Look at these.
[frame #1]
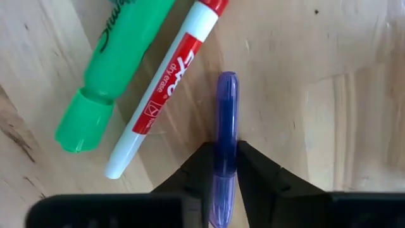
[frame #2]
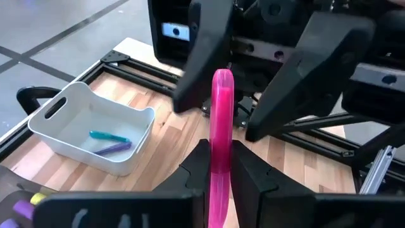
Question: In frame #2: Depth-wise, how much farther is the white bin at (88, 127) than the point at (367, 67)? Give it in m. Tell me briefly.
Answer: Something like 0.344 meters.

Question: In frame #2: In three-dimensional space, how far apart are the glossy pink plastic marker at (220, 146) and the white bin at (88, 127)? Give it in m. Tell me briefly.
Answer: Roughly 0.447 meters.

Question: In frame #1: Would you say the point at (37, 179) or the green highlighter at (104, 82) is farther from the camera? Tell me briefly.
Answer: Probably the point at (37, 179).

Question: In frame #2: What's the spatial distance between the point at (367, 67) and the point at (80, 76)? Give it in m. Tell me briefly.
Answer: ~0.574 meters

